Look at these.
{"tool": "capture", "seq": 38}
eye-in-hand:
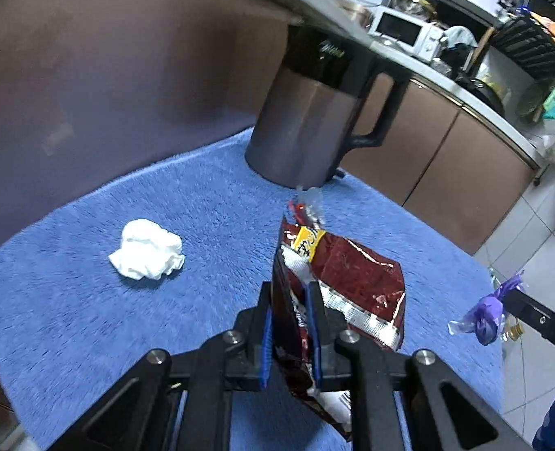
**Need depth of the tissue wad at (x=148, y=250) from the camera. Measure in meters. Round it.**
0.19 m.

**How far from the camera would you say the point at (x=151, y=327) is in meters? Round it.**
0.17 m.

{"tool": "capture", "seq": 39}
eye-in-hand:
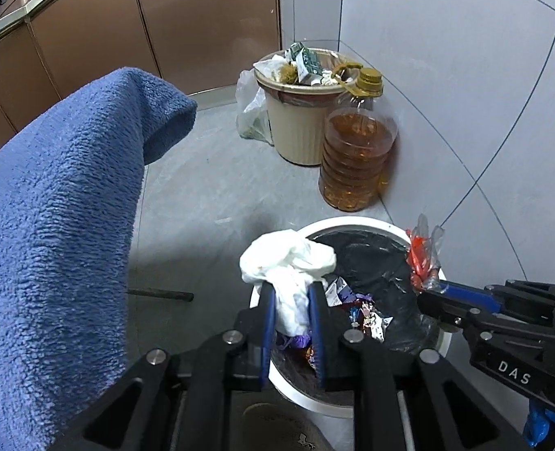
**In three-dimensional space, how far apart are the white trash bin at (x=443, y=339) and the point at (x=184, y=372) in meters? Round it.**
0.28 m.

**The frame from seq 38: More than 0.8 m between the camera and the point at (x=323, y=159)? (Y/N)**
N.

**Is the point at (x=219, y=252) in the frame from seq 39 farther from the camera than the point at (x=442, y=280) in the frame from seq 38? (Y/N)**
Y.

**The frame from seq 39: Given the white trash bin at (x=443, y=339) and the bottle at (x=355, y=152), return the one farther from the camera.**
The bottle.

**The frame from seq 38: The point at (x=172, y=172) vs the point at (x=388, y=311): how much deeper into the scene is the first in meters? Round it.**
0.20 m.

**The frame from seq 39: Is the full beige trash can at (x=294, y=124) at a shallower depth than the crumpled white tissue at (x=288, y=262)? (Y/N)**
N.

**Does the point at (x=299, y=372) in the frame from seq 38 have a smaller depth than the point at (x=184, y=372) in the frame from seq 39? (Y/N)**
N.

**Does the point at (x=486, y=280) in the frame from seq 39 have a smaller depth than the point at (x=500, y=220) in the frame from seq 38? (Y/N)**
Y.

